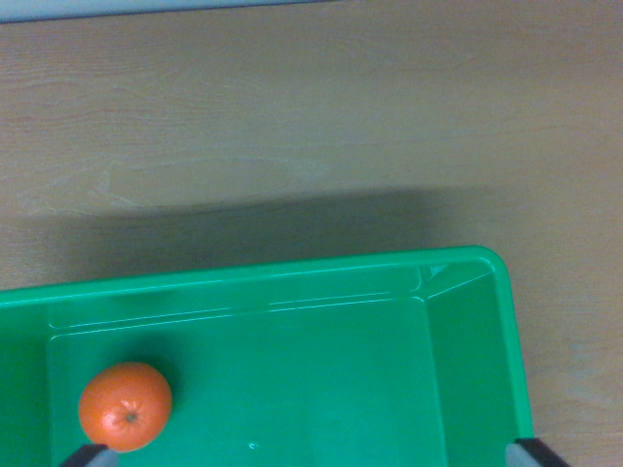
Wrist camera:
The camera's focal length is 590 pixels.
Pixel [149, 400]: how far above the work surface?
0.065 m.
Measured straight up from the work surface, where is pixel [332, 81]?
0.000 m.
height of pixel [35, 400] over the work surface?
0.020 m.
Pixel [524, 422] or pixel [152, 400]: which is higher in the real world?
Pixel [524, 422].
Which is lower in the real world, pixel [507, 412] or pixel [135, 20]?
Pixel [135, 20].
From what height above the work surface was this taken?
0.556 m.
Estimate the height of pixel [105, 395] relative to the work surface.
0.069 m.
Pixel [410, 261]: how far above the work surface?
0.130 m.
